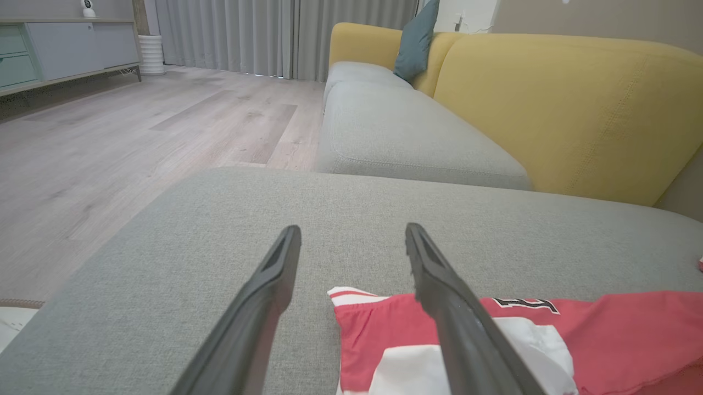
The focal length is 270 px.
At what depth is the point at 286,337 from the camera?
0.699 feet

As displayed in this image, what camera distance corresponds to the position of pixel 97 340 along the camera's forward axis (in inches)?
7.81

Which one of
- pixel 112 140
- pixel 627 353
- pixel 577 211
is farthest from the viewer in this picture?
pixel 112 140

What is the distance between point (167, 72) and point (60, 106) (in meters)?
1.534

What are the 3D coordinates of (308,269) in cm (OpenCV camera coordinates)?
(-4.3, 6.0, 27.2)

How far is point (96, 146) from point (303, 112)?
1.336m

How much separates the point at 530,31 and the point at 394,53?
4.809 feet

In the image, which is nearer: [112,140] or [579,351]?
[579,351]

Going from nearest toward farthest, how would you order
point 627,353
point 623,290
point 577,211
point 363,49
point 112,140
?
point 627,353 → point 623,290 → point 577,211 → point 112,140 → point 363,49

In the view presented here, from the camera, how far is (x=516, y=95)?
33.53 inches

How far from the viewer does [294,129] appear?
1780 millimetres

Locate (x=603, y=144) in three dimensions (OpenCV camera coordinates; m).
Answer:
(0.578, -0.149, 0.591)

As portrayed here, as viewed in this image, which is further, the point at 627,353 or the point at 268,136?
the point at 268,136

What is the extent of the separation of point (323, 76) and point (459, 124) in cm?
303.4

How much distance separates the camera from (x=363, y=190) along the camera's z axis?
1.404ft

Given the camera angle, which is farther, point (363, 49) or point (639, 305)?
point (363, 49)

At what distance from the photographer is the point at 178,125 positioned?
1.607 metres

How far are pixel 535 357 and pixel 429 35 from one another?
1.933 m

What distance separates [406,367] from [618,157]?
0.750 metres

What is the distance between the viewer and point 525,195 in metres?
0.484

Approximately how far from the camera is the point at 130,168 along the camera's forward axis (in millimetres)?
1116

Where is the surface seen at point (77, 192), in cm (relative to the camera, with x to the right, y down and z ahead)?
(-99.8, -6.2, 93.5)

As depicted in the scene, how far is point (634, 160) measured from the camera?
59.5 centimetres
